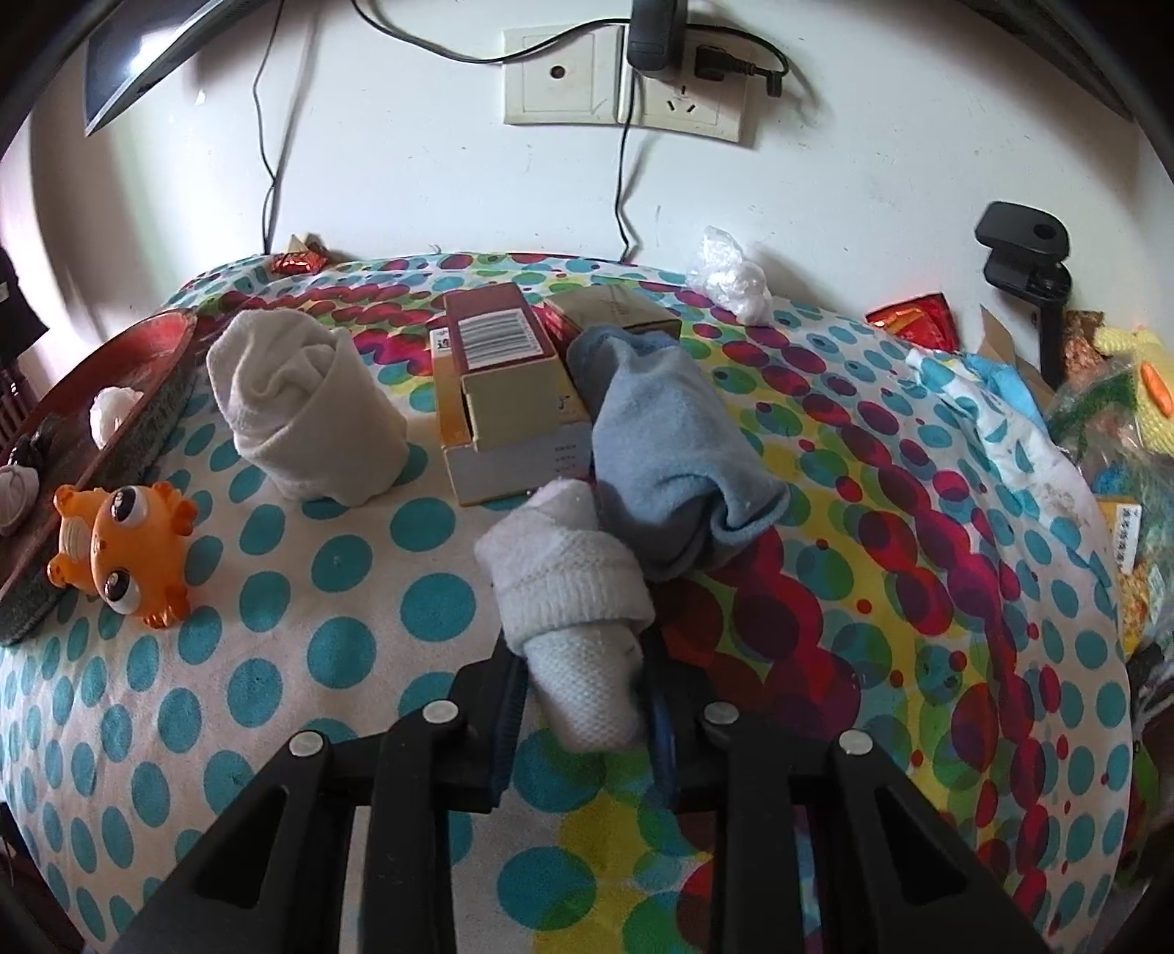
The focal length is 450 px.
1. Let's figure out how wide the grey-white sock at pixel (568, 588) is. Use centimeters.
Around 3.2 cm across.
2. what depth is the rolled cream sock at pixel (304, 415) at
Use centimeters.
It's roughly 11.8 cm from the lens.
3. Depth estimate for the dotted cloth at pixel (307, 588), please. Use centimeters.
13.5 cm.
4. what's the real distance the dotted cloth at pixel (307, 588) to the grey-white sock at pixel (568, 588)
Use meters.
I'd say 0.102 m.
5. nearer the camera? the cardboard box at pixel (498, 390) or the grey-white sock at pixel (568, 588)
Closer: the grey-white sock
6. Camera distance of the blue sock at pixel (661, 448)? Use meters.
It's about 0.106 m away.
